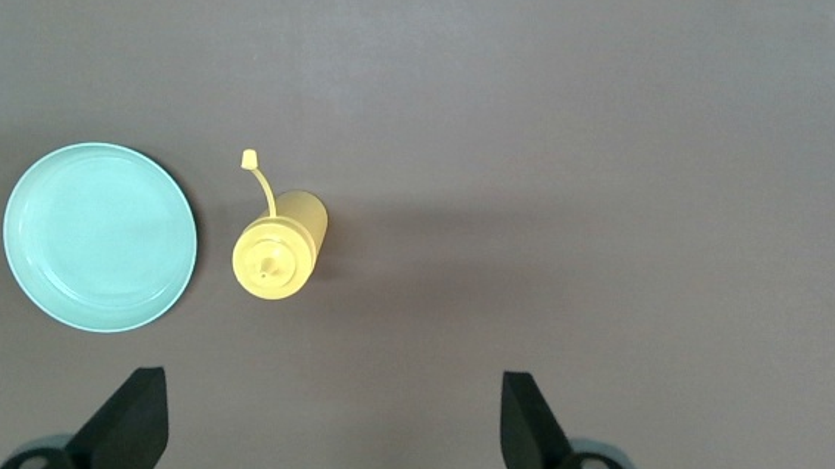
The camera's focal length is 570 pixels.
The straight-line distance between the gripper tips and the yellow squeeze bottle is 28 centimeters.
